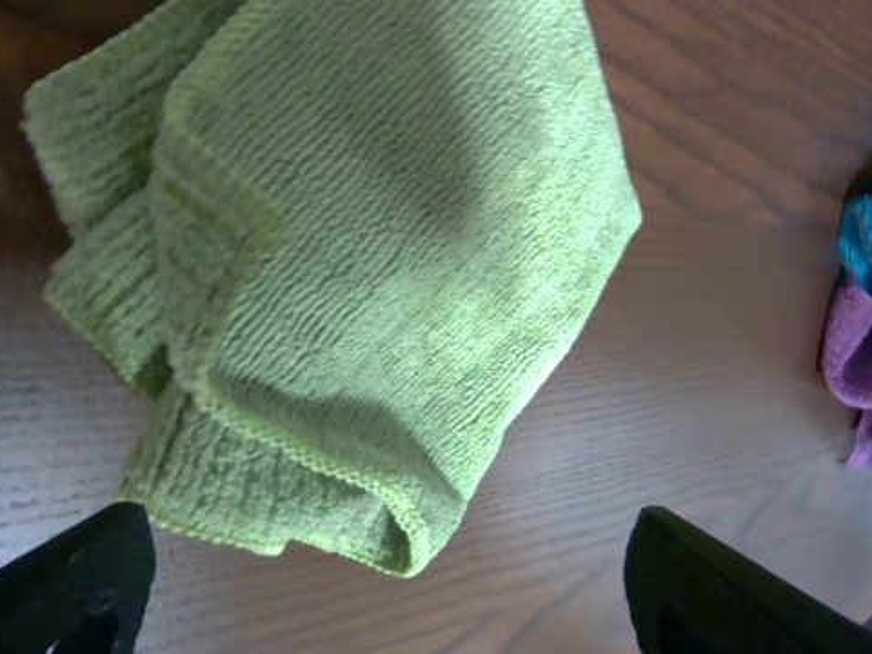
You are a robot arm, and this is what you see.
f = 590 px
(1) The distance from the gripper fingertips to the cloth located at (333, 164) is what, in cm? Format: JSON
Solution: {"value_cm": 6.8}
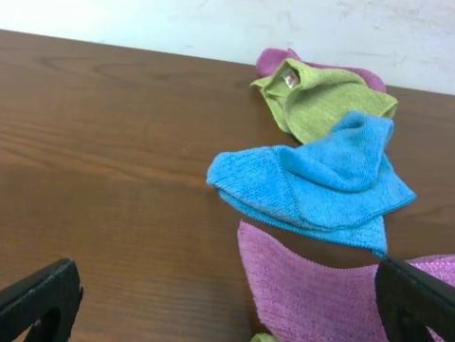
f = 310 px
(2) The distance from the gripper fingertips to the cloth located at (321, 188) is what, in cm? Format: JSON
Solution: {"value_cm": 25.4}
